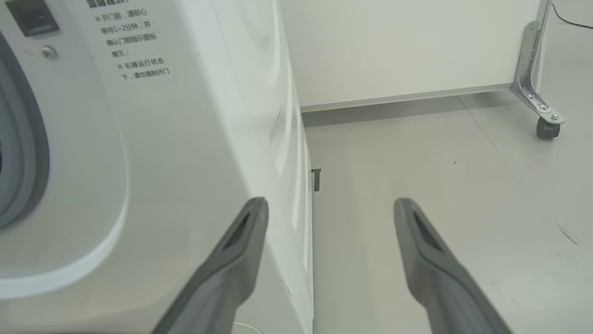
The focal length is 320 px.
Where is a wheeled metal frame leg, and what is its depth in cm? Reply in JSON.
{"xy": [550, 121], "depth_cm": 67.7}
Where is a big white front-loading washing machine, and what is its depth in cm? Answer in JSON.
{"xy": [112, 41], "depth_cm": 16.0}
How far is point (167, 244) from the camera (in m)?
0.263
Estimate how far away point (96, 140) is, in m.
0.216
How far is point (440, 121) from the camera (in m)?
0.821
